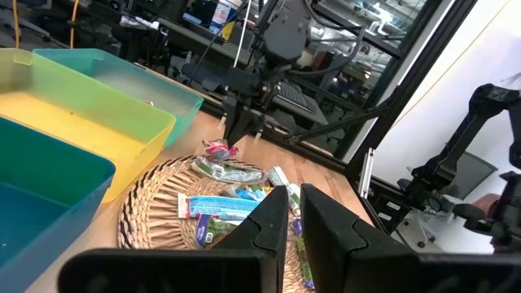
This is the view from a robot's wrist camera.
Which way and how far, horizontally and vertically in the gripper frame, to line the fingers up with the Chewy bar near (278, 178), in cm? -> 1.7 cm to the right, then 16.5 cm down.
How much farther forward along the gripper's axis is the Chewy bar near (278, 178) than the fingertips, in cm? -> Approx. 35.0 cm.
